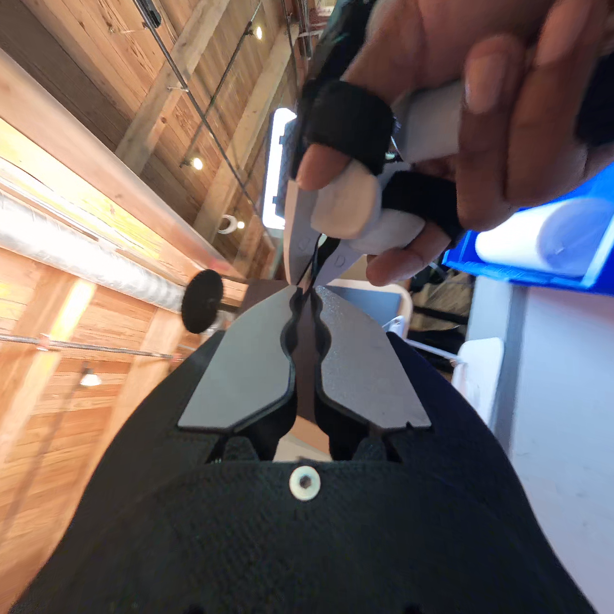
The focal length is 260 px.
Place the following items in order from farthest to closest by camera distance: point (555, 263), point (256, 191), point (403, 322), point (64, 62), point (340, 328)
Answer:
point (256, 191) > point (64, 62) > point (403, 322) > point (555, 263) > point (340, 328)

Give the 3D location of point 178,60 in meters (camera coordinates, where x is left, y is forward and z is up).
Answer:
(1.260, 2.522, 2.415)

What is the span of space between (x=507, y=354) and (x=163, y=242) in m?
2.71

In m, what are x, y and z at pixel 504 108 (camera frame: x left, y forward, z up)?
(-0.061, 0.080, 0.061)

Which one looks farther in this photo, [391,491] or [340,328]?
[340,328]

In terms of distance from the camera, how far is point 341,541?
0.140 ft

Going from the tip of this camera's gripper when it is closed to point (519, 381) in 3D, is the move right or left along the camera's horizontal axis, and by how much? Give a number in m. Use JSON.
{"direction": "right", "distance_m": 0.285}

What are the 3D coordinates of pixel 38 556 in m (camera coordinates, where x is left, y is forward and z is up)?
(2.726, 2.612, -2.531)

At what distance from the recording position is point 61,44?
1.82m

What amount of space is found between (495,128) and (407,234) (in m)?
0.05

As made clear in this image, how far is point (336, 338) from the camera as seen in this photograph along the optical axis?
0.09m

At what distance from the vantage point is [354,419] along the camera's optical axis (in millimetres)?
66

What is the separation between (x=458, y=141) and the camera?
94 mm

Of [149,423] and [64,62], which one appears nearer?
[149,423]

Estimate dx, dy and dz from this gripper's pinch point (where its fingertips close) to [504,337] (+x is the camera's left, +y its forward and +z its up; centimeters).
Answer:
(-31.4, 26.5, -5.7)

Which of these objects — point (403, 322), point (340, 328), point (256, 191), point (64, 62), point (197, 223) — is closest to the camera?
point (340, 328)

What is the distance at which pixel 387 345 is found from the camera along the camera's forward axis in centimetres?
8.9

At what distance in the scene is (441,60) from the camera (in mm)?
87

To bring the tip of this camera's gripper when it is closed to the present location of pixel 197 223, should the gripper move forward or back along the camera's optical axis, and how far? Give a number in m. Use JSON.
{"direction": "forward", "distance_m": 3.321}

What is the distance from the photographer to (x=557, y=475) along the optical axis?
0.25 metres

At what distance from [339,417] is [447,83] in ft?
0.40

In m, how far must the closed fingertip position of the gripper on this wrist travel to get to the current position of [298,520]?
0.11

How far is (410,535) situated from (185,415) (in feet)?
0.18

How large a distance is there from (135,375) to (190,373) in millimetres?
3680

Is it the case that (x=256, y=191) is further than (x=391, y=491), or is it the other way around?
(x=256, y=191)

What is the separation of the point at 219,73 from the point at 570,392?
448.0 centimetres

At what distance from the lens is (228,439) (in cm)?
6.2
